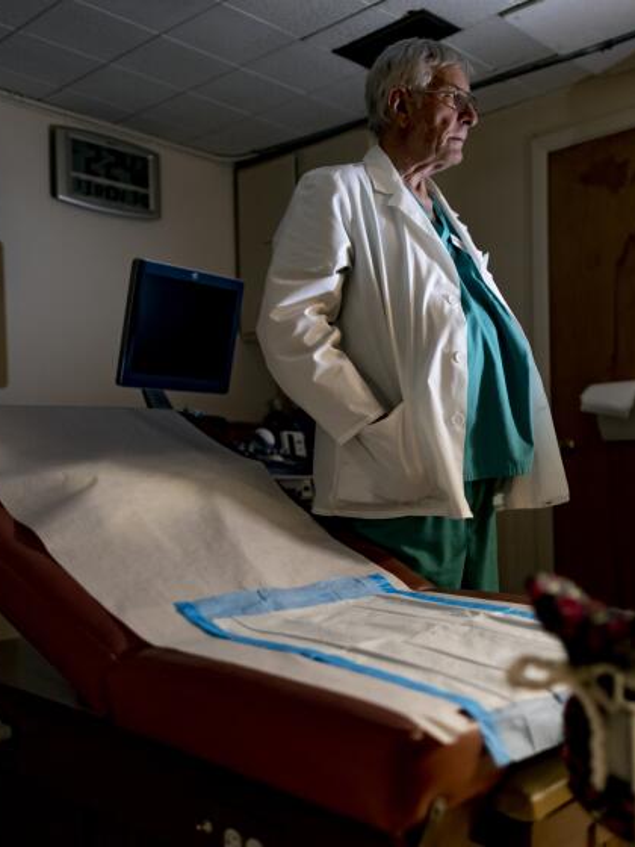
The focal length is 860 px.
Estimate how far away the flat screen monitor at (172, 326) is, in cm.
199.6
